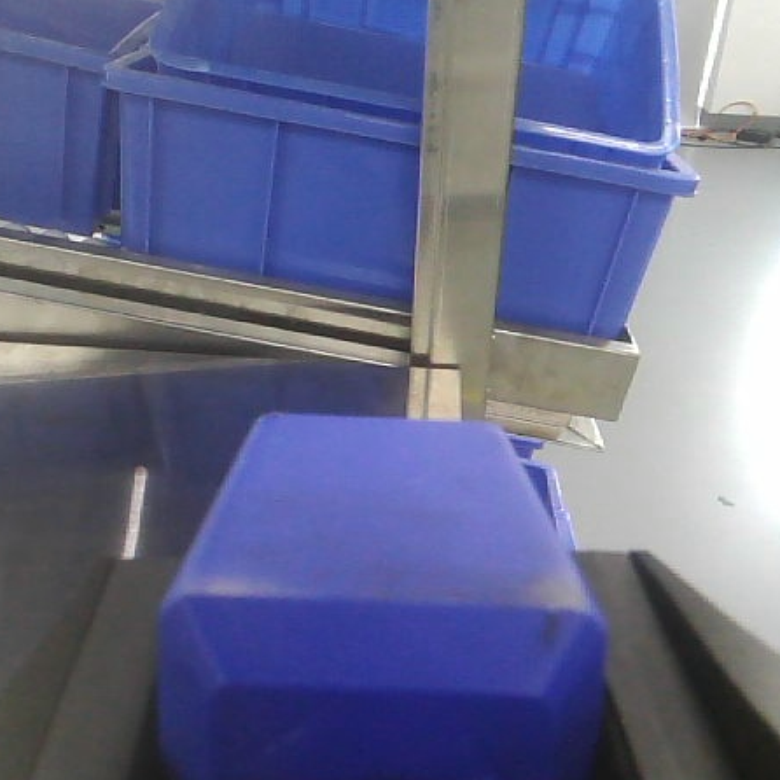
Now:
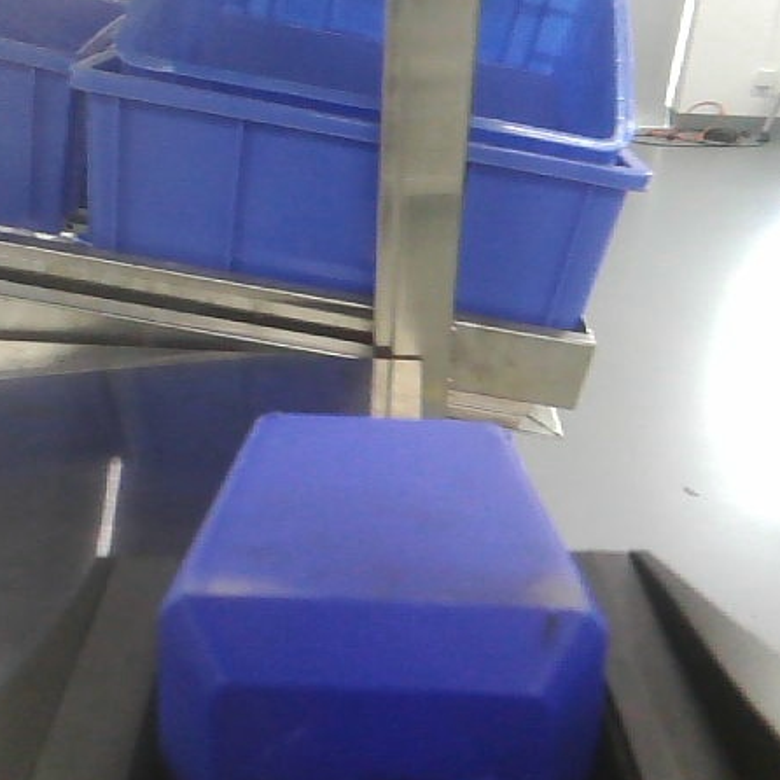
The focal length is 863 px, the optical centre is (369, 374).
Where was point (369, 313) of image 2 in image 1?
[407, 320]
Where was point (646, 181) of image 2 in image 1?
[694, 186]
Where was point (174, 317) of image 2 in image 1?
[206, 322]
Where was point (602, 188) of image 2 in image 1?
[649, 192]
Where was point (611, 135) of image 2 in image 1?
[658, 138]
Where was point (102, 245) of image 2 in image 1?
[134, 248]
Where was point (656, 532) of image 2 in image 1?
[690, 543]
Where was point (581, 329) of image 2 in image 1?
[624, 338]
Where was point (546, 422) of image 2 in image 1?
[587, 434]
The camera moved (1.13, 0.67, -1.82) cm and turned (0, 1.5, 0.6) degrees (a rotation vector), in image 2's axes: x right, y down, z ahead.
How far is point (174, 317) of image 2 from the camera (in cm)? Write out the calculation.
In image 1: (206, 322)
Lens distortion: small
Without the rotation = (206, 322) rotated by (0, -1.5, -0.6) degrees = (182, 324)
Disparity in x = 182 - 174 = 8 px, too small to triangulate
Depth ≈ 73.7 cm
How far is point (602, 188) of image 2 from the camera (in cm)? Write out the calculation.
In image 1: (649, 192)
Lens distortion: small
Without the rotation = (649, 192) rotated by (0, -1.5, -0.6) degrees = (622, 191)
Disparity in x = 622 - 602 = 20 px
Pixels from centre = 622 - 369 = 253 px
Depth = (focal length · move right - pixels from centre · move ahead) / disparity = (863 · 1.13 - 253 · (-1.82)) / 20 = (975.19 - (-460.46)) / 20 = 1435.65 / 20 = 71.8 cm
